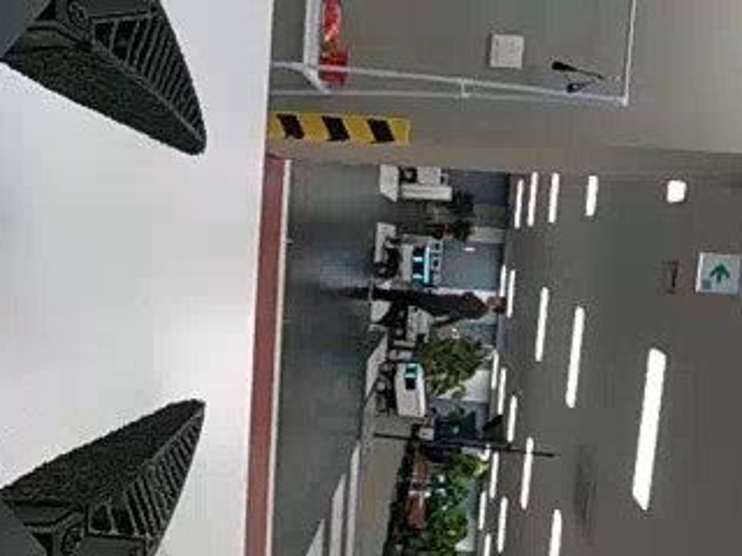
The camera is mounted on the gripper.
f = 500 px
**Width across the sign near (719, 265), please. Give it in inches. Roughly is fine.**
Around 9in

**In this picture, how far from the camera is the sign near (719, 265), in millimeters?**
Around 2806mm

